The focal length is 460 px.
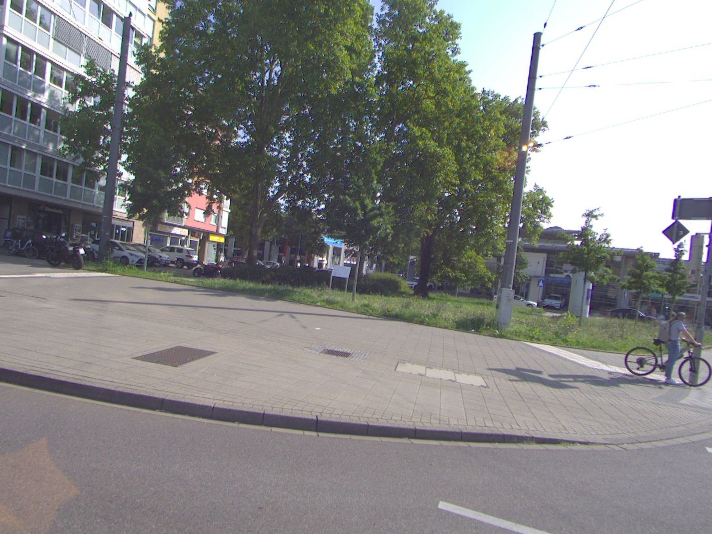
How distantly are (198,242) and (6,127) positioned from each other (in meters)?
24.4

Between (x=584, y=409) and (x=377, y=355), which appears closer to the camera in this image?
(x=584, y=409)

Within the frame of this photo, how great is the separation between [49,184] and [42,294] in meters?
20.8

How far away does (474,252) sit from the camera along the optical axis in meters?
35.7

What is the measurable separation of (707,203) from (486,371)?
7.06 meters

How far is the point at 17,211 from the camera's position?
27067 mm

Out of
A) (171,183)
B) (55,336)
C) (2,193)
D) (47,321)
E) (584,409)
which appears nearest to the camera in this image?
(55,336)

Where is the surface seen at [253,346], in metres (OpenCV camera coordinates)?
(-1.85, 1.39, 8.10)

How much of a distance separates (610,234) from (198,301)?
18006 mm

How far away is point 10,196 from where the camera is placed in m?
25.1

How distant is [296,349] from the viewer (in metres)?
8.58

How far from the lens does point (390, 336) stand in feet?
38.3

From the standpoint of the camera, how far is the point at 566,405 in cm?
715

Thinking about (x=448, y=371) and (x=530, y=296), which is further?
(x=530, y=296)

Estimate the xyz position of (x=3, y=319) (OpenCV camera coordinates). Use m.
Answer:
(-5.96, 0.85, 7.39)

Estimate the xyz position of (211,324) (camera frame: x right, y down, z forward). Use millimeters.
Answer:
(-3210, 1223, 9932)

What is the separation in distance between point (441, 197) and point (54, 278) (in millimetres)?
20535

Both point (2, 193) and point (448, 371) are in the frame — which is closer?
point (448, 371)

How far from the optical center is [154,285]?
613 inches

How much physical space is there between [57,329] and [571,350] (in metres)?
13.2

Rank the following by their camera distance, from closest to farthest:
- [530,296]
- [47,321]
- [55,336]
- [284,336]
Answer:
[55,336] → [47,321] → [284,336] → [530,296]

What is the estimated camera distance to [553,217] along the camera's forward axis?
37561 mm

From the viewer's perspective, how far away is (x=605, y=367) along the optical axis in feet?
38.2
